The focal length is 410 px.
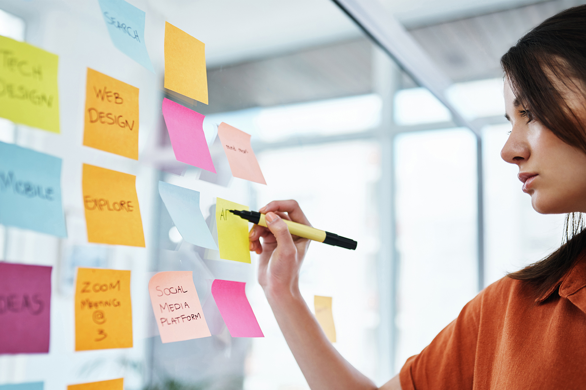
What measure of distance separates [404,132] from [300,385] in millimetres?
900

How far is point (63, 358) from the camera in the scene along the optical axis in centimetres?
32

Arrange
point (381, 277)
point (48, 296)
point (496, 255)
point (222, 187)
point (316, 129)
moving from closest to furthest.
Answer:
1. point (48, 296)
2. point (222, 187)
3. point (316, 129)
4. point (381, 277)
5. point (496, 255)

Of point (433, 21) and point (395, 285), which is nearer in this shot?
point (395, 285)

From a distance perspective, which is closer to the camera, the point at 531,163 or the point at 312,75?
the point at 531,163

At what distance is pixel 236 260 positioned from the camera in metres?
0.51

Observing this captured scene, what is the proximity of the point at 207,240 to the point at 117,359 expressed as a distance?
0.15 metres

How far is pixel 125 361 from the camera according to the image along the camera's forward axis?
387 millimetres

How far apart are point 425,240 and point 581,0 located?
1.46 metres

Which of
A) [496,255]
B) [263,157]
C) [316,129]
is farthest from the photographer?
[496,255]

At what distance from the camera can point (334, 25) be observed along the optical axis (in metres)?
0.83

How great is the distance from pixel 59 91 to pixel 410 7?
2.04 m

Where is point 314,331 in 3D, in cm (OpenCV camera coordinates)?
(3, 20, 61)

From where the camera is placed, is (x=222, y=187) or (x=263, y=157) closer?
(x=222, y=187)

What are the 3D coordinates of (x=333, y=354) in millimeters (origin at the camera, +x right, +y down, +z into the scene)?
(61, 243, 620)

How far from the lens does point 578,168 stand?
0.51 metres

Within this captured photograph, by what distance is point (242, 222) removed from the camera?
0.53 meters

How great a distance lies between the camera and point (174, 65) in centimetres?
43

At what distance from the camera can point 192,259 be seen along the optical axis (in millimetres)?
468

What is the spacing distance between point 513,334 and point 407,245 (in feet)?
2.51

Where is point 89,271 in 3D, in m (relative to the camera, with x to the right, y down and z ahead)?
(-0.17, 0.06, 0.34)

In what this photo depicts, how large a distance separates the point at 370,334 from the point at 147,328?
0.76 m

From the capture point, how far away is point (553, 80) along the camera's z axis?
53cm
